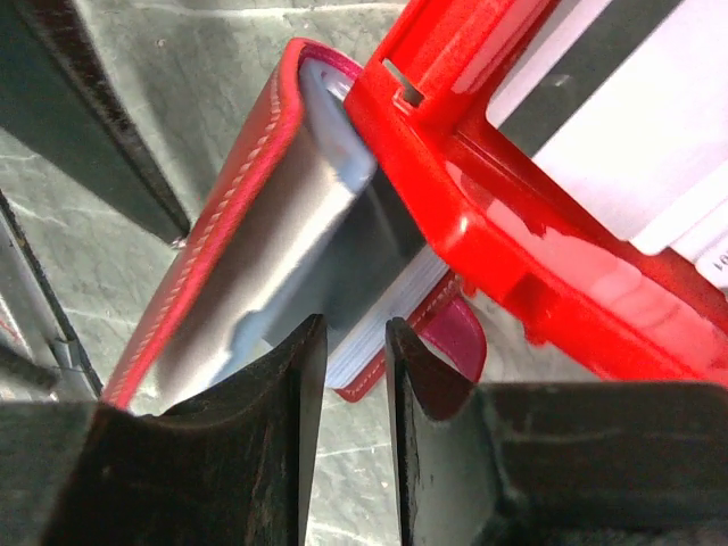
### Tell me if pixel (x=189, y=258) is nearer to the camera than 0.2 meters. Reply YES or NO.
YES

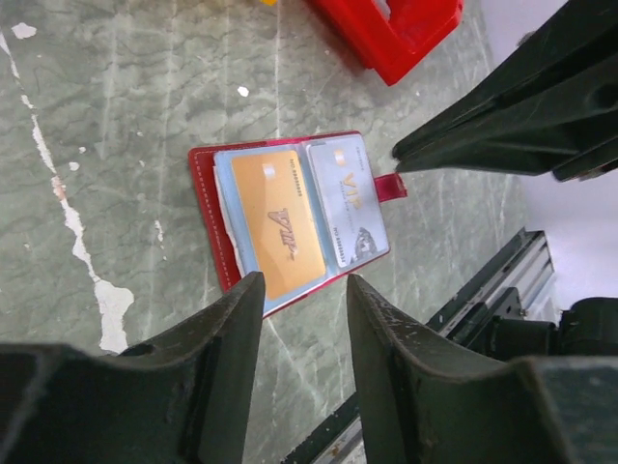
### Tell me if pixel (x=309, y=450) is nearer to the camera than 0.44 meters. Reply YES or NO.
YES

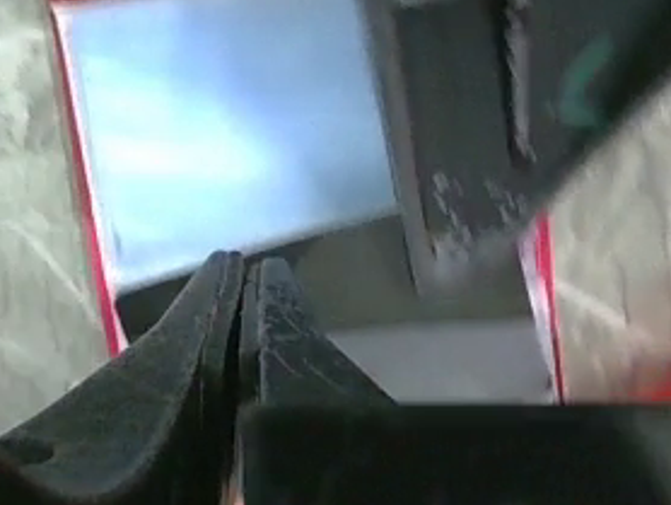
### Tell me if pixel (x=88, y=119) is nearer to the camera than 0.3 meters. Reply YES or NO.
YES

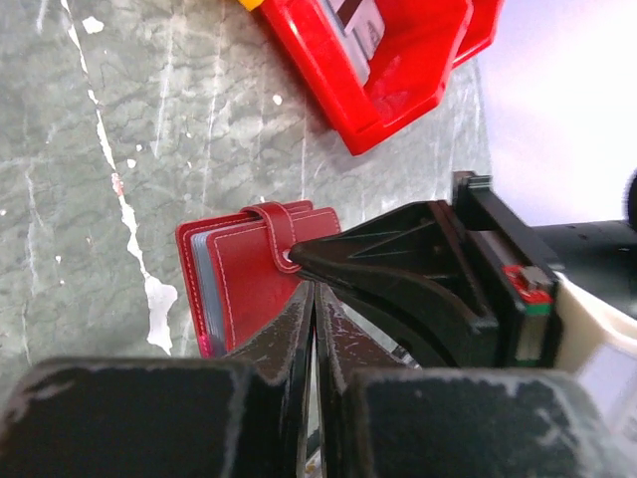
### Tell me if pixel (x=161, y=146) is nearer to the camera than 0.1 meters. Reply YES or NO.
NO

